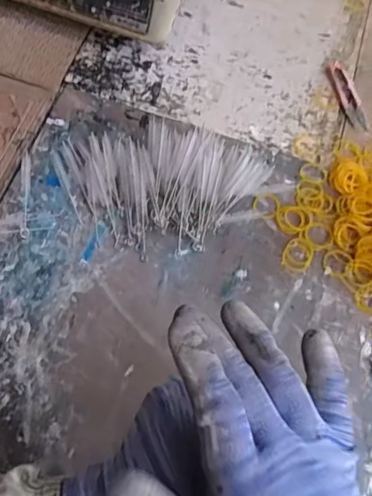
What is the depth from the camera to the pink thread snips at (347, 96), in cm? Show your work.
Edges: (332, 61), (360, 130)
Actual size parallel to the image plane ≈ 9.2 cm
Size in the image = sqrt((360 - 332)^2 + (130 - 61)^2) = 74 px
Focal length ≈ 500 px
Depth = focal length * actual size / size in the image = 500 * 9.2 / 74 = 62.2 cm
